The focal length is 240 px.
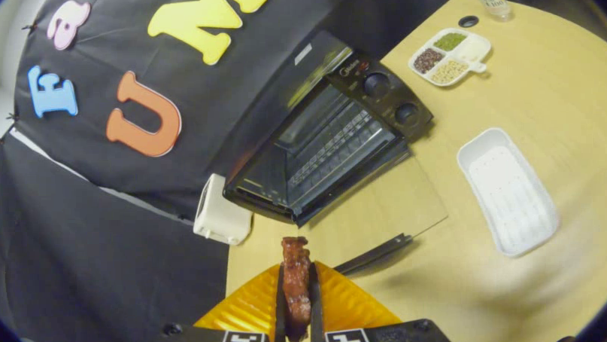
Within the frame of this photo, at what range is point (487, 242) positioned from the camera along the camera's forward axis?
210mm

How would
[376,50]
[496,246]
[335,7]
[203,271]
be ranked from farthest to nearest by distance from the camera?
1. [203,271]
2. [376,50]
3. [335,7]
4. [496,246]

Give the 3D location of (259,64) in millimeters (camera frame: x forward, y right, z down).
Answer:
(631, -125, -353)

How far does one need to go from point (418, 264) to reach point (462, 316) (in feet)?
0.360

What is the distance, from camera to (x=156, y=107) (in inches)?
26.48

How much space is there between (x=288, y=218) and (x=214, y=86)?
1.659 ft

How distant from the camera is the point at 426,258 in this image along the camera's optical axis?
0.883 feet

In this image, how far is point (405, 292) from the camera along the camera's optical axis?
0.856 ft

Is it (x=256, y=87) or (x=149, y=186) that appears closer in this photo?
(x=256, y=87)

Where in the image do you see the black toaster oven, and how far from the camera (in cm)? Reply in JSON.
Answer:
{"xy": [329, 135], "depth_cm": 51.2}

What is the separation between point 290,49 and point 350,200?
501 millimetres

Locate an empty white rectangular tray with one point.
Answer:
[506, 190]

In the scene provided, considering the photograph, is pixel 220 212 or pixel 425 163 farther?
pixel 220 212

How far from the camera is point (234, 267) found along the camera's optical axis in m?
0.670

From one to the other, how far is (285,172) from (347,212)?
192 mm

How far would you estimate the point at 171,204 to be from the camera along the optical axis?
3.015 ft

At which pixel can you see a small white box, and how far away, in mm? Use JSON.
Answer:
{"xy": [221, 215], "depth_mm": 660}

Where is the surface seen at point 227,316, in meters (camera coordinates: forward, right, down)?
(0.079, -0.031, 0.069)

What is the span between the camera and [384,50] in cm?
61.4

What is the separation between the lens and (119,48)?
1.681 ft
